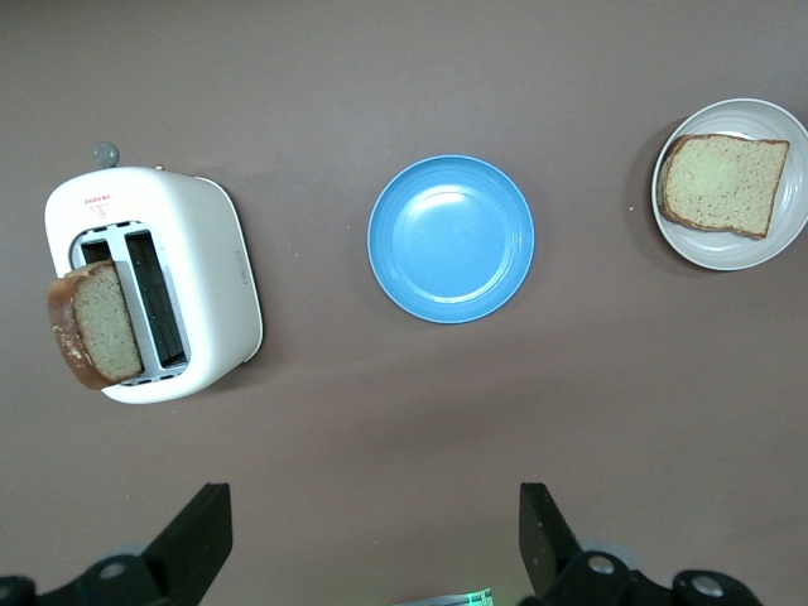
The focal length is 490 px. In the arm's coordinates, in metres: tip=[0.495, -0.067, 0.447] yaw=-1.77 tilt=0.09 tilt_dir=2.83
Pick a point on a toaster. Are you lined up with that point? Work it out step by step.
Toaster: at (167, 226)
Spot straight below the gripper: (403, 294)
Error right in the image ≈ -0.212 m
Error up in the image ≈ 0.088 m
Image right, in the arm's axes = (cos(yaw), sin(yaw)) = (cos(-1.77), sin(-1.77)) = (-0.198, -0.980)
Image up, in the arm's axes = (-sin(yaw), cos(yaw)) = (0.980, -0.198)
Move = error right × image right + error up × image up = -0.212 × (-0.198, -0.980) + 0.088 × (0.980, -0.198) = (0.128, 0.190) m
Target = tip + move = (0.495, -0.067) + (0.128, 0.190) = (0.623, 0.123) m
Length of the move = √(0.128² + 0.190²) = 0.229 m
Lined up (within 0.02 m)? 0.229 ≥ 0.02, so no
